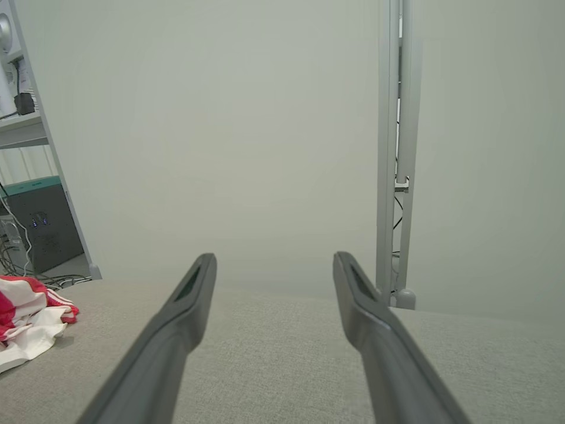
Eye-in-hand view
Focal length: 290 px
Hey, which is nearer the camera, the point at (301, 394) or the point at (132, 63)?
point at (301, 394)
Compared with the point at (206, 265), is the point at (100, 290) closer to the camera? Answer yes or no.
no
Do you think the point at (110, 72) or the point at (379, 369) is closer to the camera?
point at (379, 369)
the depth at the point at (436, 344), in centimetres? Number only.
31.4
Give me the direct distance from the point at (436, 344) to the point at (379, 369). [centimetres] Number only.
31.0
